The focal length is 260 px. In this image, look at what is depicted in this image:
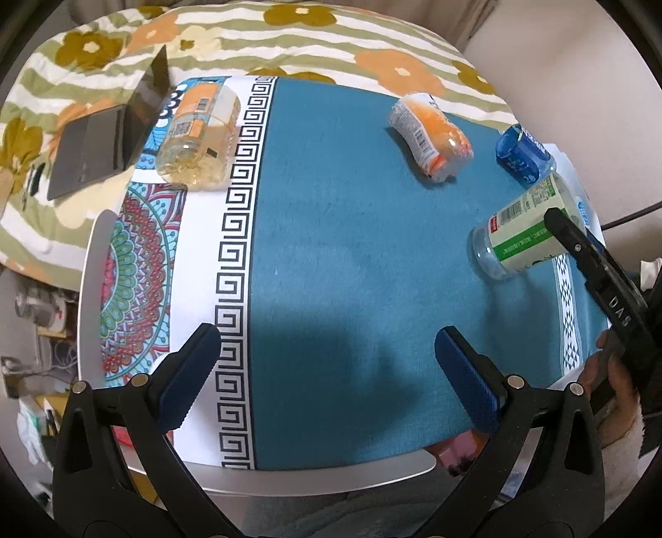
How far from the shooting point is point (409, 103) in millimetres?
213

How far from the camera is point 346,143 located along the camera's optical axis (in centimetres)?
24.2

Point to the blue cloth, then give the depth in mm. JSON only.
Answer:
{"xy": [352, 248], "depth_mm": 209}

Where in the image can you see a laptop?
(108, 137)

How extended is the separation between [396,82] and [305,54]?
268 millimetres

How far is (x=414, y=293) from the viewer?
208 mm

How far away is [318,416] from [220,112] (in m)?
0.245

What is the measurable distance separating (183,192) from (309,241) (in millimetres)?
121

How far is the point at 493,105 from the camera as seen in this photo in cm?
63.9

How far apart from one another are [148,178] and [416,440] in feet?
1.102

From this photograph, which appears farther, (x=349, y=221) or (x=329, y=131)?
(x=329, y=131)

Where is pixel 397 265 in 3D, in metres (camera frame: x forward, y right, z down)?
(0.212, 0.058, 0.010)

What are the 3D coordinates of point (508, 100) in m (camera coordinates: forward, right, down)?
(0.784, 0.810, -0.695)

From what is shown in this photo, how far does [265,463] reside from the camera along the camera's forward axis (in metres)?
0.140

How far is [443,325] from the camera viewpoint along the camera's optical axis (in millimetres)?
204

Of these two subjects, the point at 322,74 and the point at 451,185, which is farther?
the point at 322,74

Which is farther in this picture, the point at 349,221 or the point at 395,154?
the point at 395,154

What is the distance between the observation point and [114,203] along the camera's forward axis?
35.6 cm

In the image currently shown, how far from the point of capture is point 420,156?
0.221m
